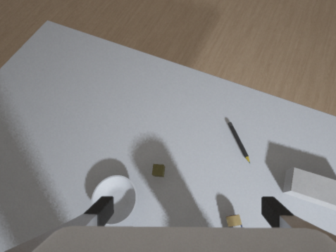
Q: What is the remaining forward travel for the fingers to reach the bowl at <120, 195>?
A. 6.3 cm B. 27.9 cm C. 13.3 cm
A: B
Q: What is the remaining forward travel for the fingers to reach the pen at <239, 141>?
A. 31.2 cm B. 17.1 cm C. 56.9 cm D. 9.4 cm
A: A
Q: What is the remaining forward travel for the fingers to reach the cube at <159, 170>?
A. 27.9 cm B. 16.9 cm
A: A
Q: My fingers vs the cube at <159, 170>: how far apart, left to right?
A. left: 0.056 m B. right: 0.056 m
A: A
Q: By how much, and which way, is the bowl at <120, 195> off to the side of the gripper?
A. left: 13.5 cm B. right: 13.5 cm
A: A
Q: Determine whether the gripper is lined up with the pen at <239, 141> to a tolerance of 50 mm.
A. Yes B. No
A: B
